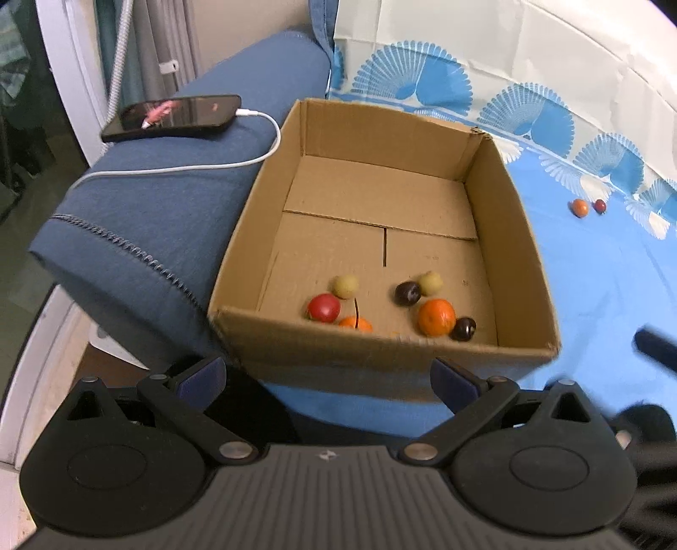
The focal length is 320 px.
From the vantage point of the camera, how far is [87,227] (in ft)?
0.646

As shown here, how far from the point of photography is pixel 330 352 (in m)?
0.228

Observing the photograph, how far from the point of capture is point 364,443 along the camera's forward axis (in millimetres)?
291

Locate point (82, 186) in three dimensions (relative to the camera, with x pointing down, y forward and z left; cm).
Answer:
(-9.1, 21.9, 23.4)

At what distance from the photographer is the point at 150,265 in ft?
0.691

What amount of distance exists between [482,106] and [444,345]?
0.641 meters

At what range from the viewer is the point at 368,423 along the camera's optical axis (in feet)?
0.980

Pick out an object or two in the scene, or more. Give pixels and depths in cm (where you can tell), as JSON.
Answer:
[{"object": "white cable", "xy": [191, 168]}, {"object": "blue cloth", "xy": [593, 287], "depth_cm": 39.9}, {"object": "phone", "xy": [174, 116], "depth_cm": 27.4}, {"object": "small dark red fruit", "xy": [600, 206]}, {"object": "open cardboard box", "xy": [525, 237], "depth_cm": 28.4}, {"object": "small orange fruit", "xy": [356, 323]}]

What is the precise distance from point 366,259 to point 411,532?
34.4 centimetres

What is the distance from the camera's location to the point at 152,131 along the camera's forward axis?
0.261 metres

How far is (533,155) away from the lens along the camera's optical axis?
58.4 cm

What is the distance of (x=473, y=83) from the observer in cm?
54.7

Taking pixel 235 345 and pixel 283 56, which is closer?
pixel 235 345

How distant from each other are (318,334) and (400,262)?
0.652 feet

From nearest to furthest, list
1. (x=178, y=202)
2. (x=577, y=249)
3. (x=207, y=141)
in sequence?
(x=178, y=202) → (x=207, y=141) → (x=577, y=249)

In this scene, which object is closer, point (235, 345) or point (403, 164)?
point (235, 345)

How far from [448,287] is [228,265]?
25.0 cm

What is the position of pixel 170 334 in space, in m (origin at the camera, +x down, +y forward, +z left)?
(0.040, 0.219, 0.124)
